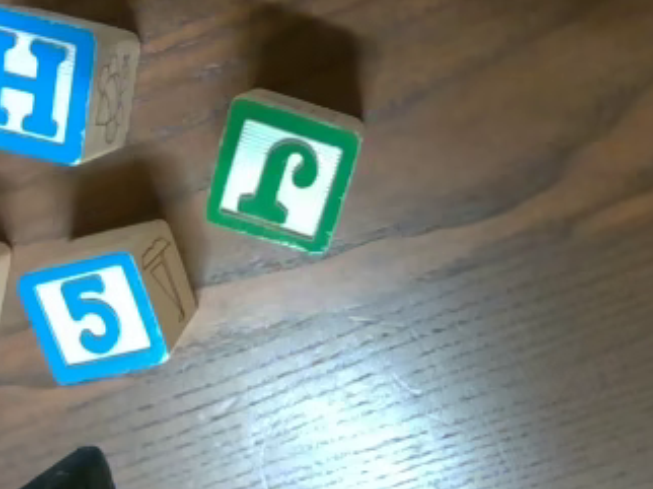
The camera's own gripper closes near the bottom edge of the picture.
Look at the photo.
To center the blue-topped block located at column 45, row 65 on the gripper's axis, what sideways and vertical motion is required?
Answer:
0.071 m to the left; 0.048 m up
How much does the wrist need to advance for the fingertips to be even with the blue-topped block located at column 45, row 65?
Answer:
0.072 m
